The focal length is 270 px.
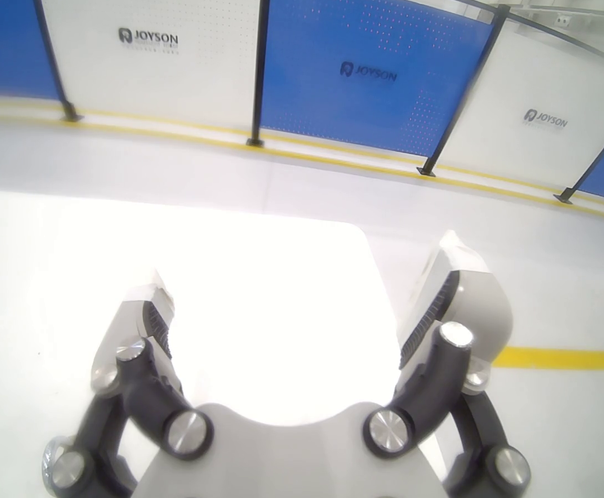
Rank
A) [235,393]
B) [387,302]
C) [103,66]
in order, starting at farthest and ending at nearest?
1. [103,66]
2. [387,302]
3. [235,393]

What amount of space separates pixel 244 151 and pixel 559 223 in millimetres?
2484

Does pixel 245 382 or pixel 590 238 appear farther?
pixel 590 238

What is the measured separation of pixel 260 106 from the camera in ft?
6.129

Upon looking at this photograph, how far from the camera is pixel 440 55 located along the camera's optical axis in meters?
1.663

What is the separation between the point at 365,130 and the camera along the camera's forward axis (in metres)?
2.015

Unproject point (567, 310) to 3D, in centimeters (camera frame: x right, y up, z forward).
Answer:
(140.5, -32.7, 134.3)

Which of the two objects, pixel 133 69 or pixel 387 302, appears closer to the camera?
pixel 387 302

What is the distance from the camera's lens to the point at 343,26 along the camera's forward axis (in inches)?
62.13

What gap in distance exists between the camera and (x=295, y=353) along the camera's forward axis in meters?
0.290

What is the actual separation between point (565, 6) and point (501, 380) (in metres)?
2.227

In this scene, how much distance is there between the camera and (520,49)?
1.601 metres

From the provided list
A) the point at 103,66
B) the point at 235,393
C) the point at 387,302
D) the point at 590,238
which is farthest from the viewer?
the point at 590,238

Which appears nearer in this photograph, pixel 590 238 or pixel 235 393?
pixel 235 393

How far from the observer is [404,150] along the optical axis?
2.118m

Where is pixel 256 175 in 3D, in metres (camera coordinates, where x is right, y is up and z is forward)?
(-0.296, 0.480, 1.734)

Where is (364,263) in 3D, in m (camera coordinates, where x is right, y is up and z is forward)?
(0.095, -0.021, 0.411)

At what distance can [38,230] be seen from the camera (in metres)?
0.352

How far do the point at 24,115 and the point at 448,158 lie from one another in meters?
3.253

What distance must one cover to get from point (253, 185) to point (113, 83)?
4.023 feet

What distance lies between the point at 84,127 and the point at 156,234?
213.9 centimetres

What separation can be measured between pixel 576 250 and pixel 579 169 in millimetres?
876

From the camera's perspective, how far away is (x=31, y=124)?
172.8cm
